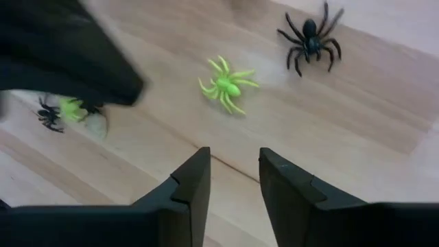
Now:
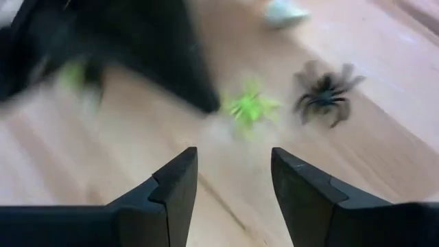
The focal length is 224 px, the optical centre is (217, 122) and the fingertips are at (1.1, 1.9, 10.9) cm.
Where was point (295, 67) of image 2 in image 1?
[274, 24]
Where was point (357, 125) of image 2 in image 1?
[355, 60]
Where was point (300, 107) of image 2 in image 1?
[291, 62]
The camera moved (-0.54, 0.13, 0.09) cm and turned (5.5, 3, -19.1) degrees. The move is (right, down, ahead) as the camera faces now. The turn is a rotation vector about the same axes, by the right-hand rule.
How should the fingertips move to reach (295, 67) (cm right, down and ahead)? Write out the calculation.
Match in image 1: (274, 24)
Lens distortion: small, but the parallax is too slight for a reliable depth
Depth by eye ≈ 11.6 cm
Right of the camera = (x - centre x) · depth / focal length = (295 - 217) · 11.6 / 224 = 4.0 cm
Down from the camera = (y - centre y) · depth / focal length = (67 - 122) · 11.6 / 224 = -2.8 cm
From the fingertips = (right, down, depth) - fingertips = (4.0, -2.8, 11.6) - (1.1, 1.9, 10.9) = (2.9, -4.7, 0.7) cm
Between the fingers? no
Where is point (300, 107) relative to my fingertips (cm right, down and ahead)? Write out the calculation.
Match in image 1: (291, 62)
Lens distortion: small
With the camera's turn undone = (291, 62) rotated by (-5.5, -3, 19.1) degrees = (289, 109)
Disparity in x = 289 - 300 = -11 px
Pixels from centre = 289 - 217 = 72 px
Depth = (focal length · move right - pixels from centre · move ahead) / disparity = (224 · (-0.54) - 72 · 0.09) / (-11) = (-120.96 - 6.48) / (-11) = -127.44 / (-11) = 11.6 cm
Right of the camera = (x - centre x) · depth / focal length = (300 - 217) · 11.6 / 224 = 4.3 cm
Down from the camera = (y - centre y) · depth / focal length = (107 - 122) · 11.6 / 224 = -0.8 cm
From the fingertips = (right, down, depth) - fingertips = (4.3, -0.8, 11.6) - (1.1, 1.9, 10.9) = (3.2, -2.7, 0.7) cm
Between the fingers? no
